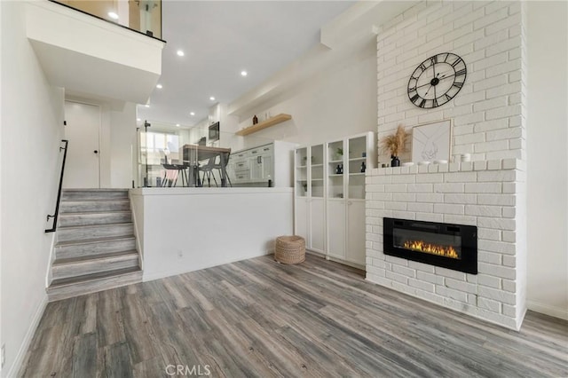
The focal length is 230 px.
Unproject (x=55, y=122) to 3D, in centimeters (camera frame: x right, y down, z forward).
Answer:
(-328, -95, 332)

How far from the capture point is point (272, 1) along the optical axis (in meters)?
3.26

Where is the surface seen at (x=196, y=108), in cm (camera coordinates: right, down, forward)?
(-286, -263, 757)

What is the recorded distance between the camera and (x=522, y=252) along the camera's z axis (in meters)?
2.27

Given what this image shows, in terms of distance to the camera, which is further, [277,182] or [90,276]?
[277,182]

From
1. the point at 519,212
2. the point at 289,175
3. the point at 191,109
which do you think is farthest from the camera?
the point at 191,109

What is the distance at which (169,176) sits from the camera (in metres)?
3.67

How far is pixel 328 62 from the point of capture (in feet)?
13.9

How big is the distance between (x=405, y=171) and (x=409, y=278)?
4.14 feet

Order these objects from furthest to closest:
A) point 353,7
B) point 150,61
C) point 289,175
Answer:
point 289,175 → point 353,7 → point 150,61

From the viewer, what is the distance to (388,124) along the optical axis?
3244 millimetres

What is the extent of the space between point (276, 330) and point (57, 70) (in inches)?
143

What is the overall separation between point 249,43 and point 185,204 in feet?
10.1

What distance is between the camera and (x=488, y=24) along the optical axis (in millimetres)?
2395

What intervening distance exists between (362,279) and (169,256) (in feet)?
9.00

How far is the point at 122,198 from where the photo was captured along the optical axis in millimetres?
4258

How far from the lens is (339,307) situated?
2.44m

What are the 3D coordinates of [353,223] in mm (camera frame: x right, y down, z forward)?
(1107, 543, 3678)

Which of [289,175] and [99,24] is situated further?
[289,175]

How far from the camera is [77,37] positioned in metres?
2.28

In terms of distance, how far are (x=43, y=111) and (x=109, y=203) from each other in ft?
6.02

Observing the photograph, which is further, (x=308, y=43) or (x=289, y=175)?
(x=289, y=175)

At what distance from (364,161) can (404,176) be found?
92 cm
